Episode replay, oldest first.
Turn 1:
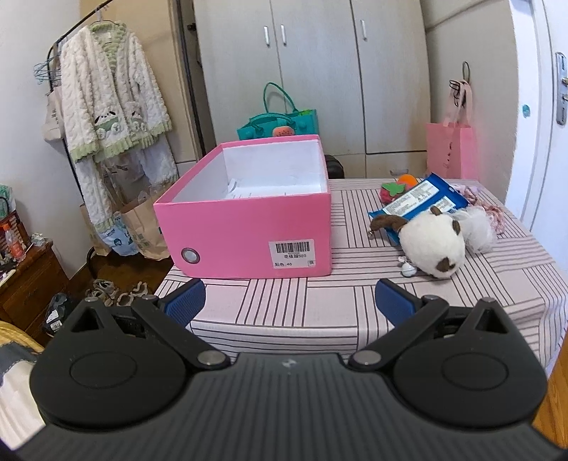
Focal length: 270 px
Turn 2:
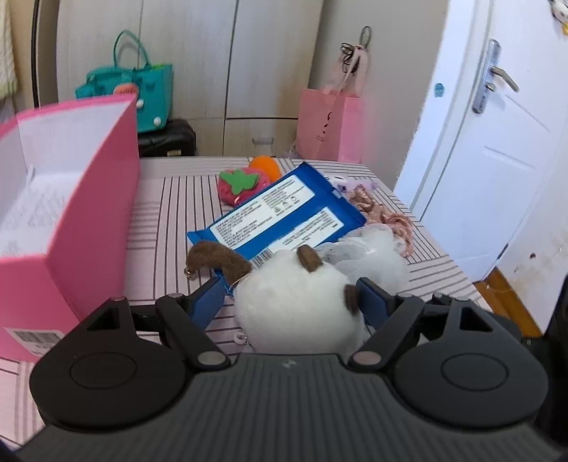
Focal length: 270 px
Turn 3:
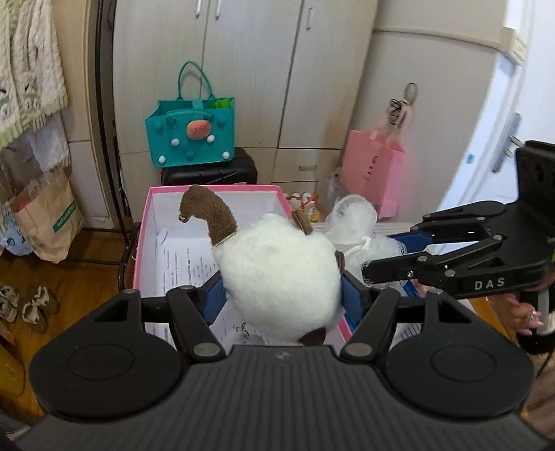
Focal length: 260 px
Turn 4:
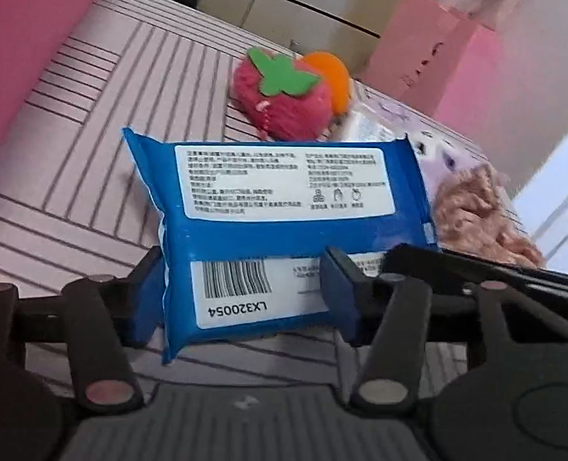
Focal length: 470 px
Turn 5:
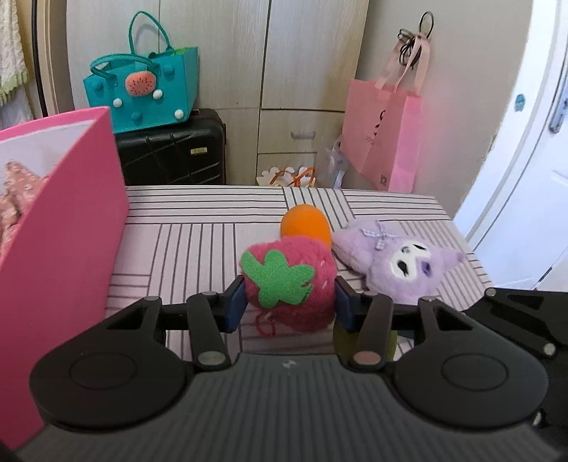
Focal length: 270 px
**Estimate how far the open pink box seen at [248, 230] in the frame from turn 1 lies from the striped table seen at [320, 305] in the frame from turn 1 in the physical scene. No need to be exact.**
Best guess: 11 centimeters.

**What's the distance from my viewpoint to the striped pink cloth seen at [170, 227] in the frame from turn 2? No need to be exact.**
Looks like 26 centimeters.

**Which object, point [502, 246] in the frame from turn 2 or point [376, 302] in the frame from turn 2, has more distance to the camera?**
It's point [502, 246] in the frame from turn 2.

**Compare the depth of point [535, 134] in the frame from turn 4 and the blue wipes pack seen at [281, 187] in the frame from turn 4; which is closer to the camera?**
The blue wipes pack seen at [281, 187] in the frame from turn 4 is the nearer one.

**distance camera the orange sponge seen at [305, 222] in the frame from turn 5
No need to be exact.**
22 centimeters, roughly.

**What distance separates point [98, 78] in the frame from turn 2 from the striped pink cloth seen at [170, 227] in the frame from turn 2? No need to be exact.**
My estimate is 68 centimeters.

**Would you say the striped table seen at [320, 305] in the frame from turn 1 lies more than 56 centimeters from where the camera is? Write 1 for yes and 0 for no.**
0

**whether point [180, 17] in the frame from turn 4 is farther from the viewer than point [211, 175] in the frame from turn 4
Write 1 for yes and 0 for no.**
1

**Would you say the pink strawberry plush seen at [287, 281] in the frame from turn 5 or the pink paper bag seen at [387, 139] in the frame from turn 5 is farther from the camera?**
The pink paper bag is further away.

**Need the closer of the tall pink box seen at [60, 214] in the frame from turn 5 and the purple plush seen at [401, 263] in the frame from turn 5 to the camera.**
The tall pink box is the nearer one.

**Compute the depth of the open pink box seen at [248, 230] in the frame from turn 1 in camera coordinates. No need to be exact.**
Somewhere near 29 centimeters.

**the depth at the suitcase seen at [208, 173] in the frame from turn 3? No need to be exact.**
About 87 centimeters.

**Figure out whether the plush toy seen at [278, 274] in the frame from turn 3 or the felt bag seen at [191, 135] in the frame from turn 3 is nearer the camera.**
Closer: the plush toy

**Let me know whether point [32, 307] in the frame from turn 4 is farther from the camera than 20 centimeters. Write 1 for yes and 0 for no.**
0

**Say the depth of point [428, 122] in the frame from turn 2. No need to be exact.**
54 centimeters.

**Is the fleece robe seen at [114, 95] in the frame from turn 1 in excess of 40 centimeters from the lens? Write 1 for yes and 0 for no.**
1

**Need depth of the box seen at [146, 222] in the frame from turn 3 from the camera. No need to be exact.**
About 31 centimeters from the camera.

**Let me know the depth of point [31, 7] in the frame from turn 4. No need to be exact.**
I'd estimate 14 centimeters.

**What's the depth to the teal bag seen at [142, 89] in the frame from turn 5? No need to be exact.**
Estimated at 54 centimeters.

